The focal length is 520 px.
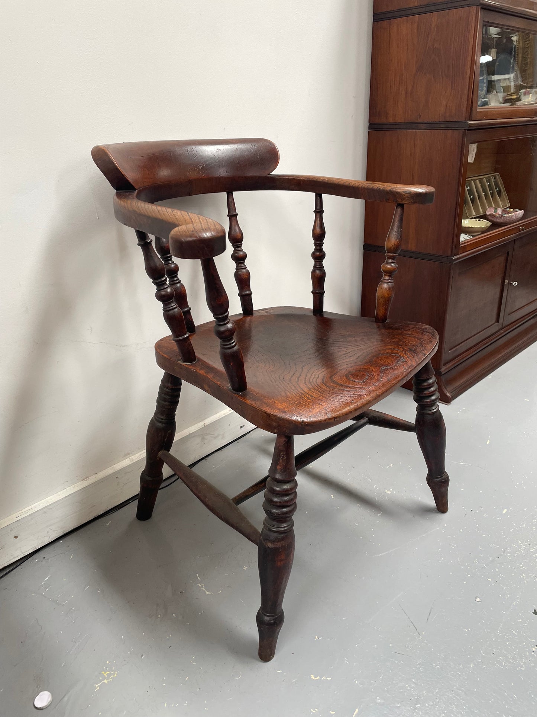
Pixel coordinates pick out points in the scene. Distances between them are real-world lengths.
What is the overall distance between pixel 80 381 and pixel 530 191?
1.90 m

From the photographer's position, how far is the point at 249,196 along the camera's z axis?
1476 millimetres

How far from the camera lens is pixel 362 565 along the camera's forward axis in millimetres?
1159

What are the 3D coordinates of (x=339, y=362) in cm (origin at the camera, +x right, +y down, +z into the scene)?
(14, 1, 101)

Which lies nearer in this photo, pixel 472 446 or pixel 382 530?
pixel 382 530

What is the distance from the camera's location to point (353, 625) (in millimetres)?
1021

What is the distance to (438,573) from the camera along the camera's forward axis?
3.70 ft

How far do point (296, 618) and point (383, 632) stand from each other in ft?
0.56

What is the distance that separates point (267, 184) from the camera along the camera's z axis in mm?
1286

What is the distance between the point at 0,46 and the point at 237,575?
3.77 feet

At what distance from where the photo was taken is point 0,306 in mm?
1062

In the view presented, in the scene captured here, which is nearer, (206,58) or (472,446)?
(206,58)

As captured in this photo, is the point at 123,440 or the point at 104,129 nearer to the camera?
the point at 104,129

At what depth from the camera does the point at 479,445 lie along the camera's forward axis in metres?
1.58

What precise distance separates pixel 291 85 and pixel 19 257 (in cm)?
91

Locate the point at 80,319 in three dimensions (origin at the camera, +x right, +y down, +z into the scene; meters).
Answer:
(-0.44, -0.09, 1.20)

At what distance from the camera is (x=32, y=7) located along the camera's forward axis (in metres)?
0.97

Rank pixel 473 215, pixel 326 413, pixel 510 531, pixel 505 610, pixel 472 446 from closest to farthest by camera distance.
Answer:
pixel 326 413
pixel 505 610
pixel 510 531
pixel 472 446
pixel 473 215

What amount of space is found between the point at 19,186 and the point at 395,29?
1.23 meters

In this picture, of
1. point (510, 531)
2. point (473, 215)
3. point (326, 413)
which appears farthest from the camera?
point (473, 215)

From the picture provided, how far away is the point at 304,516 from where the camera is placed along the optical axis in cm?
131

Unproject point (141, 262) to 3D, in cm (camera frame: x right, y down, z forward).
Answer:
(-31, -24, 127)

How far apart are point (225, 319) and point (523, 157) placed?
178 cm
